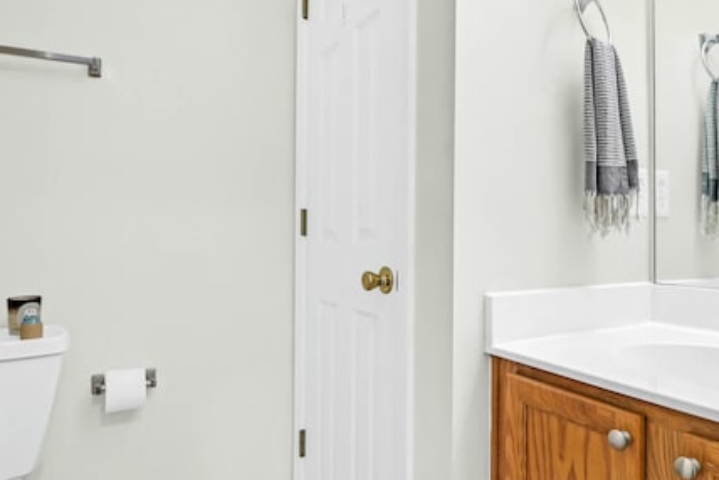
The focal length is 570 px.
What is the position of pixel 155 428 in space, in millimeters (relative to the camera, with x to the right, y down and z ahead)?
(-624, 580, 1749)

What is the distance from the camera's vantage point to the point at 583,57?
133 centimetres

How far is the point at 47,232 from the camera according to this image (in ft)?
5.31

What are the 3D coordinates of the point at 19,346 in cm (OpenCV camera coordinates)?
(-79, 25, 134)

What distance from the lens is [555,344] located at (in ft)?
3.85

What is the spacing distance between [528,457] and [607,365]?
0.78ft

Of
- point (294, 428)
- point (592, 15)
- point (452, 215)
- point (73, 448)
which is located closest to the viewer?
point (452, 215)

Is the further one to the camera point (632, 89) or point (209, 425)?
point (209, 425)

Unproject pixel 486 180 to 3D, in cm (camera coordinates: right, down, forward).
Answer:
(27, -13, 119)

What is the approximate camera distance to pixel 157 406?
175 cm

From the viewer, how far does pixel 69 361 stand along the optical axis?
1642mm

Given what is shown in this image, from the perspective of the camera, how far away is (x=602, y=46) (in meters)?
1.27

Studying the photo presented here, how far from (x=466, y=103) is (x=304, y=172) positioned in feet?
2.72

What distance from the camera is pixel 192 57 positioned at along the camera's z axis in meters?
1.81

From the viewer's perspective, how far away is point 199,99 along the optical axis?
5.96 feet

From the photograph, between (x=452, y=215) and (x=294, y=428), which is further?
(x=294, y=428)

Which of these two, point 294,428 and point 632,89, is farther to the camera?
point 294,428

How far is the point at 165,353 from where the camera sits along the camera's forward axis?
1761 millimetres

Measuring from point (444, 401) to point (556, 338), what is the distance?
29cm

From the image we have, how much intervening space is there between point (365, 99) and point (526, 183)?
512 millimetres

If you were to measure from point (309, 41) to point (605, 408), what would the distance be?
4.76 feet

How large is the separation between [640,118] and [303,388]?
1304mm

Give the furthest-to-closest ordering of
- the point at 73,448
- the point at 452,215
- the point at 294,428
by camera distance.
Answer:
1. the point at 294,428
2. the point at 73,448
3. the point at 452,215
